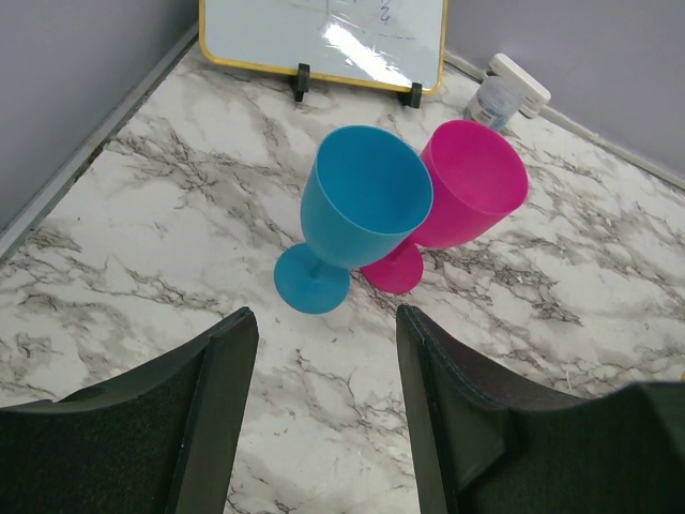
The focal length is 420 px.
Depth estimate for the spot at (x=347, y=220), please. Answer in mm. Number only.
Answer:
248
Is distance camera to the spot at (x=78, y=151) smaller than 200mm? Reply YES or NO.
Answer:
NO
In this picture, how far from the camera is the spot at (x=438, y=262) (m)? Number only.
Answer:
0.461
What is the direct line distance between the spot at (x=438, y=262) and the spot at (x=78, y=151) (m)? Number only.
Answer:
0.387
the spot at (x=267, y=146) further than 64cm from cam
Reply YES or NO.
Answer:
NO
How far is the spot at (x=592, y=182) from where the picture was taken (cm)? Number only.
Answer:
60.8
